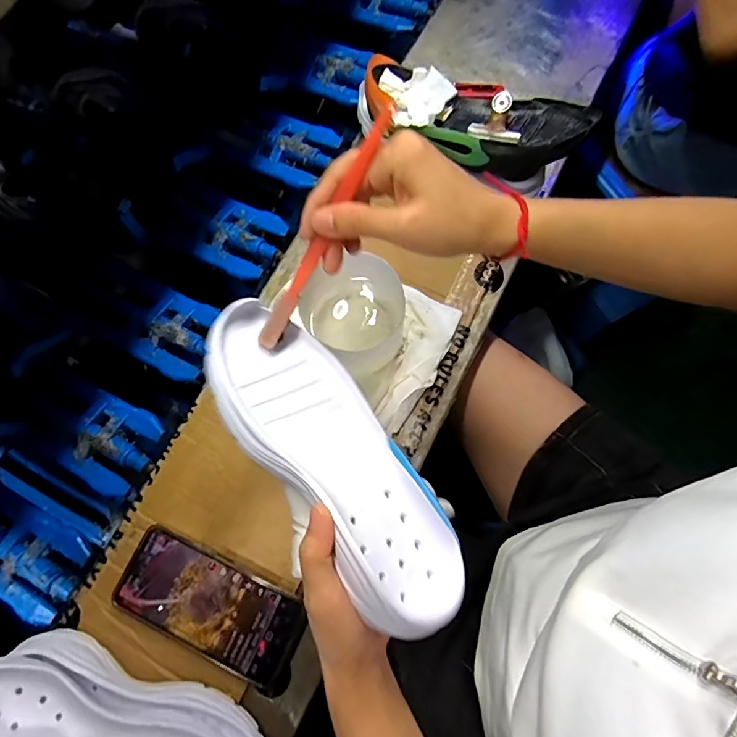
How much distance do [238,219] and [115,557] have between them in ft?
1.303

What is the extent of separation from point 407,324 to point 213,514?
0.267 metres

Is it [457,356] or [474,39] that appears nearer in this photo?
[457,356]

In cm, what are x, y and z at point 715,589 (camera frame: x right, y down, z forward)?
(16.8, 10.6, 22.0)

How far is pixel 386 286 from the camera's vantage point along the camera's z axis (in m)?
0.456

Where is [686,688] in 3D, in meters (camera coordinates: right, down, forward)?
(0.146, 0.148, 0.210)

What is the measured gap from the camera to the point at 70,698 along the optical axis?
1.178ft

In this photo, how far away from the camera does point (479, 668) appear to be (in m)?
0.414

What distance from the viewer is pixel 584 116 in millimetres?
447

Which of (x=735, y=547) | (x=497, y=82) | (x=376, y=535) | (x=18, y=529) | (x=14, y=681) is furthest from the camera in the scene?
(x=497, y=82)

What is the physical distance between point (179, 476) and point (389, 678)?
265mm

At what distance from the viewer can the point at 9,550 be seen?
0.478 metres

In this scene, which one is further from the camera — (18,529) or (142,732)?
(18,529)

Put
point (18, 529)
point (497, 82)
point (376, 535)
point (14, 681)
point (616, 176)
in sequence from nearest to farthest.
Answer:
1. point (376, 535)
2. point (14, 681)
3. point (18, 529)
4. point (497, 82)
5. point (616, 176)

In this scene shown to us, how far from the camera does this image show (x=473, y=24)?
59.5cm

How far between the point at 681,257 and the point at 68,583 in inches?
24.23

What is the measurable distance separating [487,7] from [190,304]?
547mm

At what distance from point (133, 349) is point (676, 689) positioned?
54.5cm

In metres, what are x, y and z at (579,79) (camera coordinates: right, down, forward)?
(0.260, -0.356, 0.561)

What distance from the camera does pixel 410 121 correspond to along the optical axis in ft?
1.544

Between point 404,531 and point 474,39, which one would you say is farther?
point 474,39

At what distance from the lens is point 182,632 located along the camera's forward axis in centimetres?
40.2

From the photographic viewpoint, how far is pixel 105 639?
413mm
